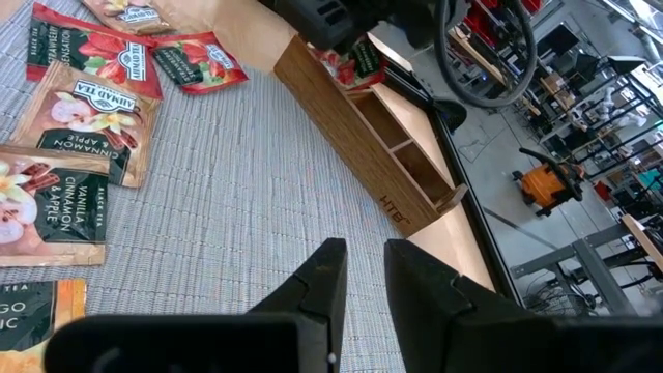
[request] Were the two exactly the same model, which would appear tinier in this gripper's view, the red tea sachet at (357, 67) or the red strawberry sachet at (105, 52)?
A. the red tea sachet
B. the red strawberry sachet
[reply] A.
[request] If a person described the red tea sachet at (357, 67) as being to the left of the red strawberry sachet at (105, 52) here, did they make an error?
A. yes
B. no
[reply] A.
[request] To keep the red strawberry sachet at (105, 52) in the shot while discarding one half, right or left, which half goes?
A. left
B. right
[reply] B.
